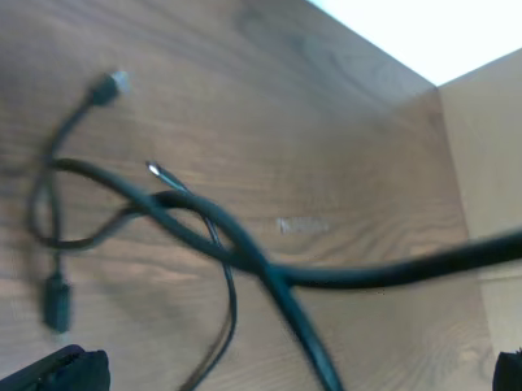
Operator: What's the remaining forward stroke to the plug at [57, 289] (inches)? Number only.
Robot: 5.5
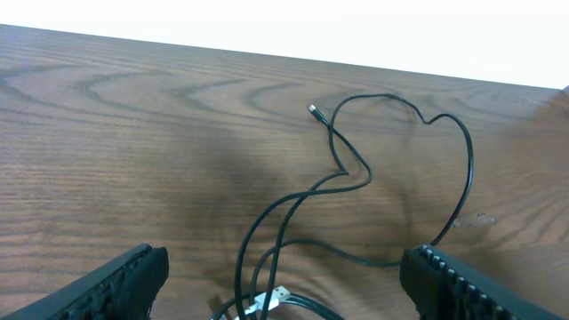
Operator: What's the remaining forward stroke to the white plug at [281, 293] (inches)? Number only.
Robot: 4.9
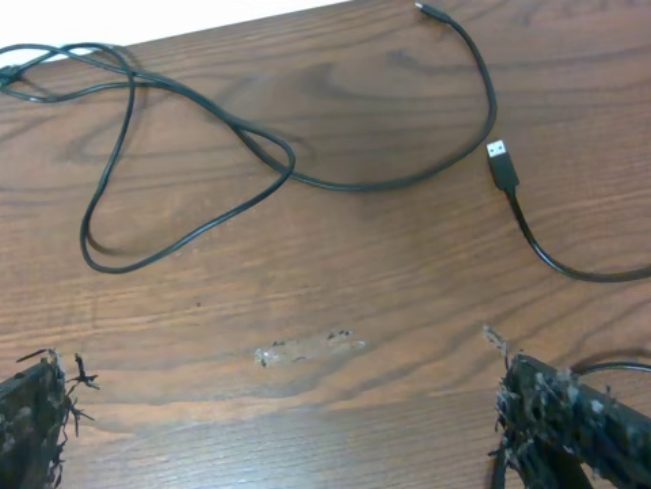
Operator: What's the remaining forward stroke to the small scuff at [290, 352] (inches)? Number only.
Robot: 7.6
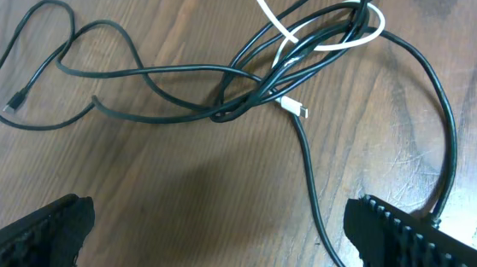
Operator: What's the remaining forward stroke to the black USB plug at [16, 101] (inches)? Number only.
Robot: 8.5
